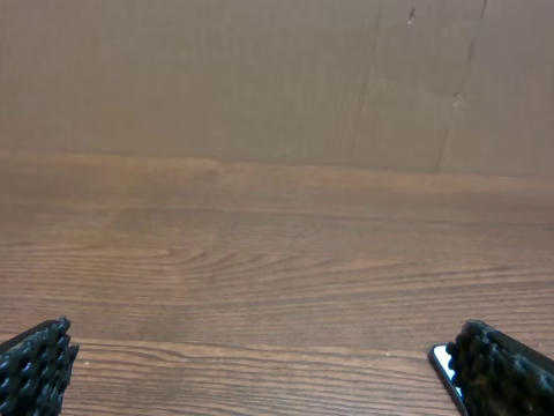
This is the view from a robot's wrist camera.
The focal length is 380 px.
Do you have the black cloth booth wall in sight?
Nope.
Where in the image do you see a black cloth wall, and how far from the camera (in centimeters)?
Not found.
Tell me how far into the scene the brown cardboard wall at pixel (249, 80) sits, measured from the camera. I need it in centimeters. No need to be exact.
57
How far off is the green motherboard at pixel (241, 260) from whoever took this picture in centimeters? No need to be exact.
Not visible.
What distance is there between pixel (82, 110) and pixel (120, 280) in centimeters? No need to be exact.
35
